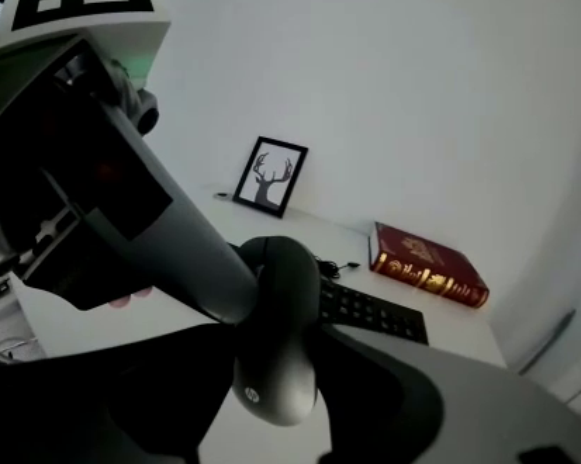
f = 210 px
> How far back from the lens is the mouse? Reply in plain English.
That's 91 millimeters.
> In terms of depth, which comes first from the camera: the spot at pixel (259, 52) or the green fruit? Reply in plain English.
I don't see any green fruit in this image.
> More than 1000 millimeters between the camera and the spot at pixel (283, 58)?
No.
